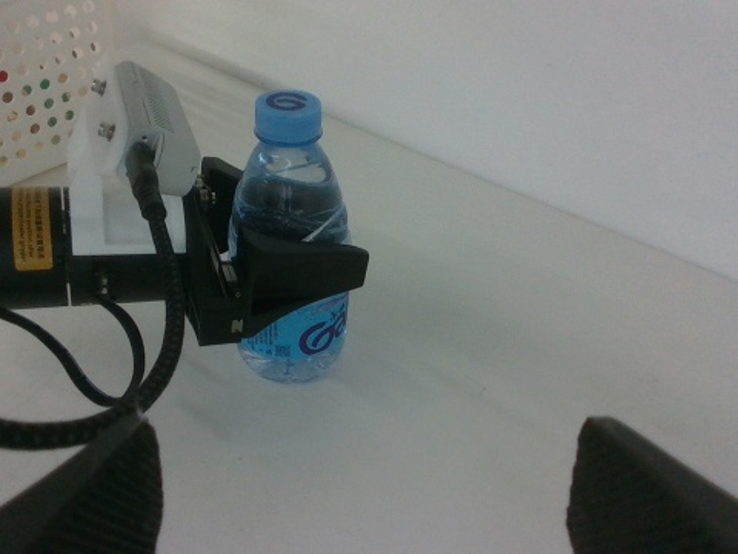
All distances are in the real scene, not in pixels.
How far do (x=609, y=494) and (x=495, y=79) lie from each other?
494 millimetres

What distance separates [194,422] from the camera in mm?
381

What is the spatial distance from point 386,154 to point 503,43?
0.457 feet

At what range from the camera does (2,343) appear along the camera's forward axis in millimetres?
414

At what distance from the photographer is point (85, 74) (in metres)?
0.547

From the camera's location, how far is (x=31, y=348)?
1.358ft

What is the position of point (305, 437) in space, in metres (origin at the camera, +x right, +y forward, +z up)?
(-0.035, 0.379, -0.088)

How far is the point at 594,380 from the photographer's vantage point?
1.406 ft

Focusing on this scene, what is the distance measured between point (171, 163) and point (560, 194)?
375 millimetres

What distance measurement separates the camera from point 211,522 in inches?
13.25

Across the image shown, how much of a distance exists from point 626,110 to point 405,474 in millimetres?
310

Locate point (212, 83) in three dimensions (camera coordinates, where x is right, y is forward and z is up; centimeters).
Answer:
(-16.1, 71.2, 19.9)

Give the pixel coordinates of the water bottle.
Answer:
(289, 183)

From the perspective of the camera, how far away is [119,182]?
0.281m

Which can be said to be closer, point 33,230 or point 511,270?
point 33,230

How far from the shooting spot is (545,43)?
0.523m

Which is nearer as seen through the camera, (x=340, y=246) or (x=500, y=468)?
(x=340, y=246)

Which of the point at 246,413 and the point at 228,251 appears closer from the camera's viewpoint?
the point at 228,251
